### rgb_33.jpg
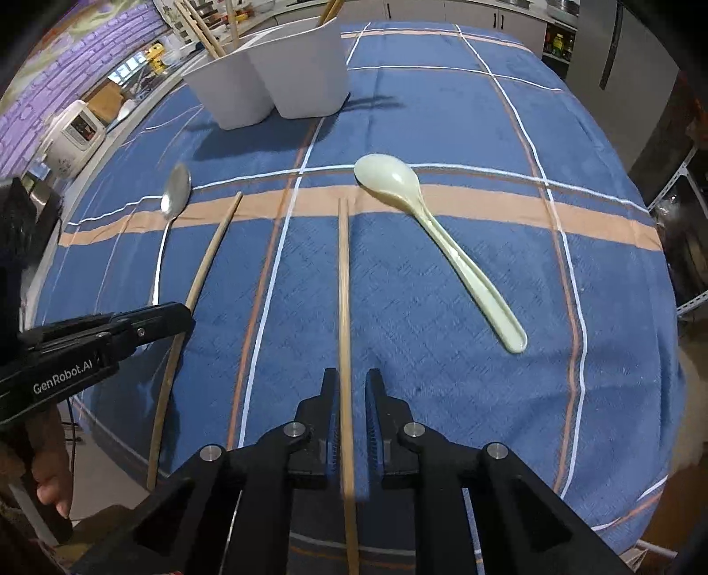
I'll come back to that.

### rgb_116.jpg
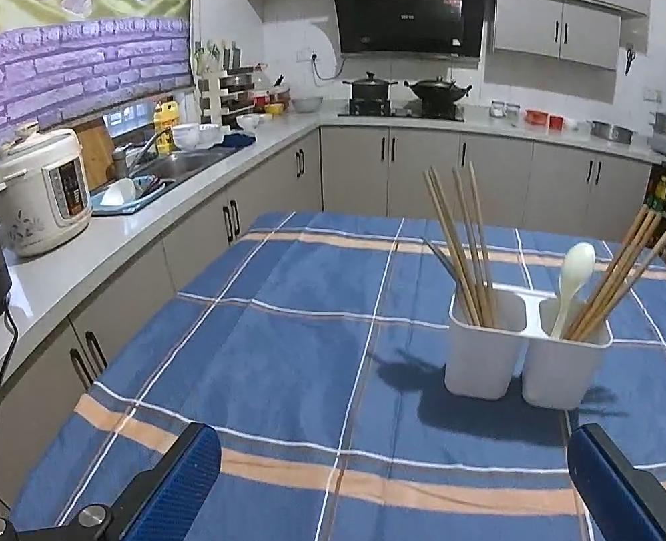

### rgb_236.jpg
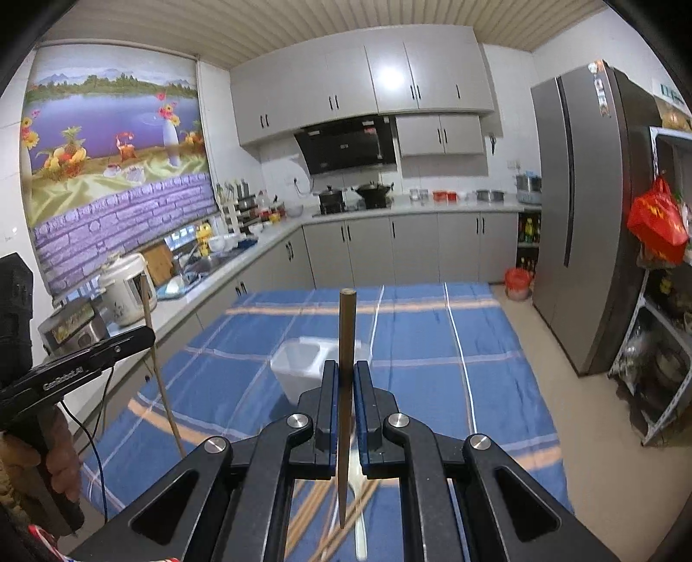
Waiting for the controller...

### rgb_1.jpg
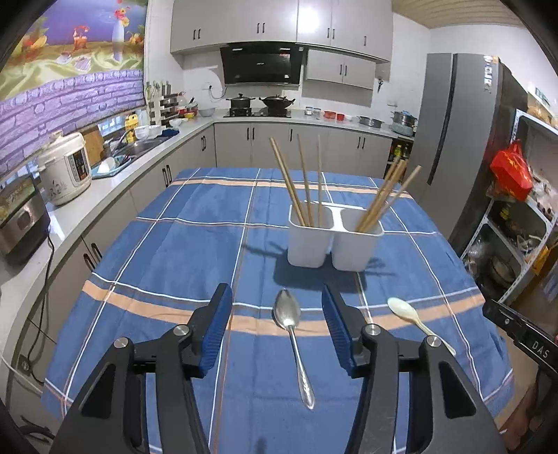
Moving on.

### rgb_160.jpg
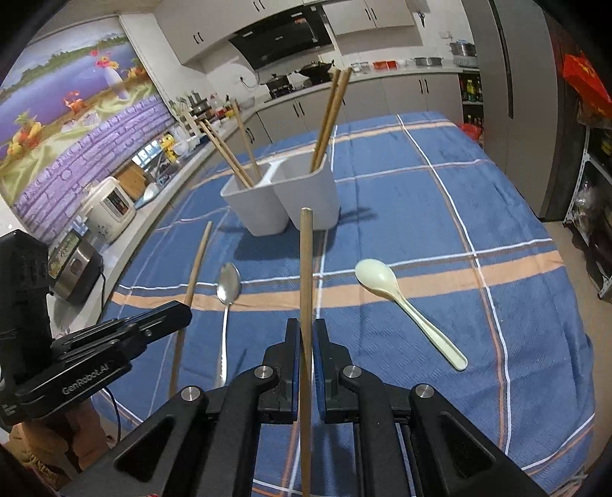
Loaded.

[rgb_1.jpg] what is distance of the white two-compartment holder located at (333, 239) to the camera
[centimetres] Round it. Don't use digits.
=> Thirty-four centimetres.
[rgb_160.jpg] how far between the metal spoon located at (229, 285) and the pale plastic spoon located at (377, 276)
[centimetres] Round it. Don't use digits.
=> Nineteen centimetres.
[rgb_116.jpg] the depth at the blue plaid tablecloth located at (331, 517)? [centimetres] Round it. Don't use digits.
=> Twenty-seven centimetres.
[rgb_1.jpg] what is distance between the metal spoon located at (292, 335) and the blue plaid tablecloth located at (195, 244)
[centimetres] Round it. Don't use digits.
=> Twenty-five centimetres.
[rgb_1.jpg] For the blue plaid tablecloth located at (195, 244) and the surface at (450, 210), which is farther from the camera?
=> The surface at (450, 210).
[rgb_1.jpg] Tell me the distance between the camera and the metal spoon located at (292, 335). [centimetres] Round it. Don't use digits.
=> Twenty-seven centimetres.
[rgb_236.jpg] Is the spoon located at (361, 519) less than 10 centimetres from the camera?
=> No.
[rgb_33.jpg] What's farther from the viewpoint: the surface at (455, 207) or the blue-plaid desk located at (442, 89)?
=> The blue-plaid desk located at (442, 89).
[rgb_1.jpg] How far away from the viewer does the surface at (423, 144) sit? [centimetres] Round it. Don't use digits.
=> One hundred forty-eight centimetres.
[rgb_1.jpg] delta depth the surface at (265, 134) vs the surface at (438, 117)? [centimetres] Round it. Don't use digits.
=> Eighty-three centimetres.
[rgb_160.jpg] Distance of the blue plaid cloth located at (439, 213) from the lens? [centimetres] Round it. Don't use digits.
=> Twenty-seven centimetres.
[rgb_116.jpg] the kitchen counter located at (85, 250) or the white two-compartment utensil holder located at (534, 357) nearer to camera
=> The white two-compartment utensil holder.
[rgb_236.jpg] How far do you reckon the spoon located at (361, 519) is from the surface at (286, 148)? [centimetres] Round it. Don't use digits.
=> Two hundred ninety-eight centimetres.
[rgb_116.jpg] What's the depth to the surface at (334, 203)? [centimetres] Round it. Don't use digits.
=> Two hundred forty-three centimetres.
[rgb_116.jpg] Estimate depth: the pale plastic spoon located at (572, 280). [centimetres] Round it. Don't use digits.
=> Thirty-five centimetres.
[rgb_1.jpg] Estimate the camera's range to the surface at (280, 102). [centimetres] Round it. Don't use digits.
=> One hundred ninety-nine centimetres.
